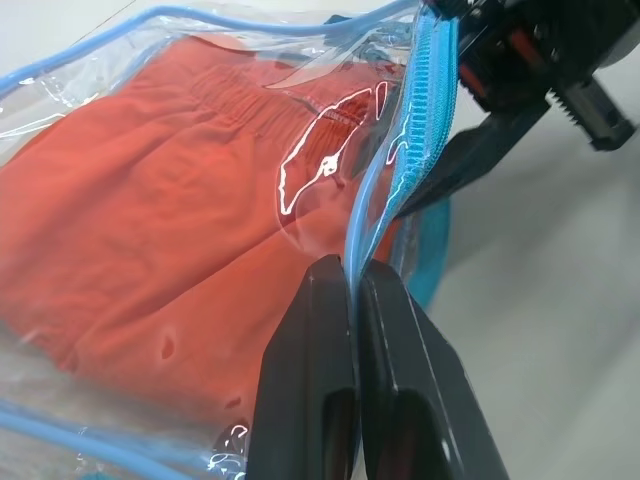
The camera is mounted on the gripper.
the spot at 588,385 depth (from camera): 152 mm
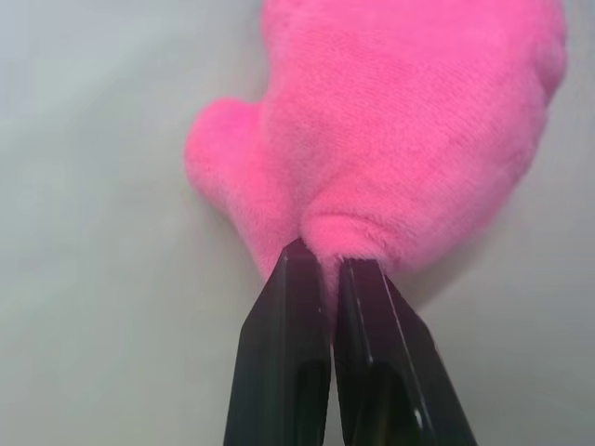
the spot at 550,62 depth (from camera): 91 mm
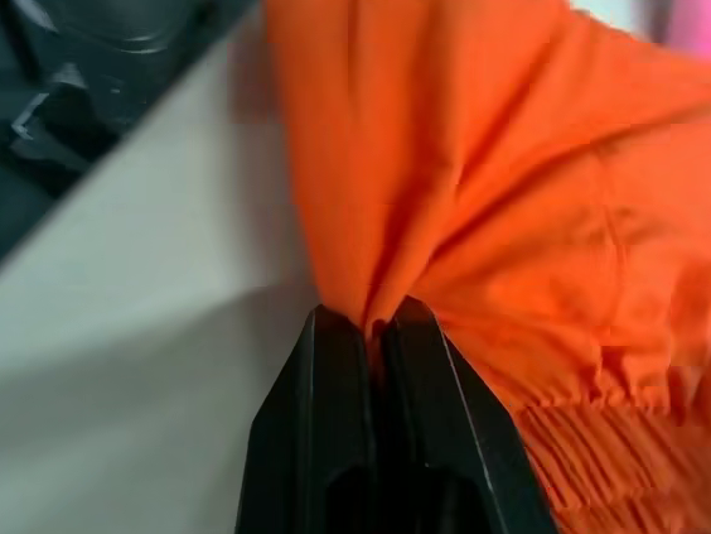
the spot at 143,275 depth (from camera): 96 mm
